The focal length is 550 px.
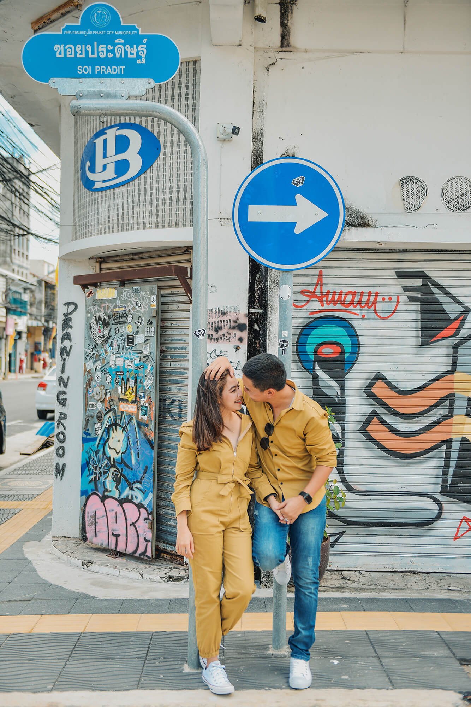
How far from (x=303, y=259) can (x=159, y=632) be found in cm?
262

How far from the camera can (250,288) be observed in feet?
15.2

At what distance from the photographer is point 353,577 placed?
4703 millimetres

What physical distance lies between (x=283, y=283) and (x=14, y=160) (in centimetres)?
732

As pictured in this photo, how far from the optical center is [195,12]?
4.75 m

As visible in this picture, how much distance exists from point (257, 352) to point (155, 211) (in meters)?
1.58

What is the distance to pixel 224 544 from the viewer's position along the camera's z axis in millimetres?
2996

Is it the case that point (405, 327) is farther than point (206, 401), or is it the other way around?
point (405, 327)

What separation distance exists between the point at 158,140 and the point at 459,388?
11.5 feet

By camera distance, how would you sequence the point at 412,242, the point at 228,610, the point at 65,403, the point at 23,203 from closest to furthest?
the point at 228,610 → the point at 412,242 → the point at 65,403 → the point at 23,203

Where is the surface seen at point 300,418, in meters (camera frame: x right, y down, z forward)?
(0.36, 0.36, 3.04)

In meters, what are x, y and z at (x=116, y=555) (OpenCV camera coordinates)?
(-1.11, 1.88, 5.09)

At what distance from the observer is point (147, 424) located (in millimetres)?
4926

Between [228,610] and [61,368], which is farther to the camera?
[61,368]

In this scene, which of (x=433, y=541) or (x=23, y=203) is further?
(x=23, y=203)

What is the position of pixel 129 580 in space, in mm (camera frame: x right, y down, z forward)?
(-892, 1908, 4609)

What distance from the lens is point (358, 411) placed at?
4.89 m

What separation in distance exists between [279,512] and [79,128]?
437 cm

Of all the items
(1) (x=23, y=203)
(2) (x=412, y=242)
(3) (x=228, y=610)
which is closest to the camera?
(3) (x=228, y=610)

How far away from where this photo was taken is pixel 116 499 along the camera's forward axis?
5.08m

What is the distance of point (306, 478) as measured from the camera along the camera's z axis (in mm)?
3162

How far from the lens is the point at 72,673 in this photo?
3.18 metres

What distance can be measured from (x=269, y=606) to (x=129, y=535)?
4.91ft
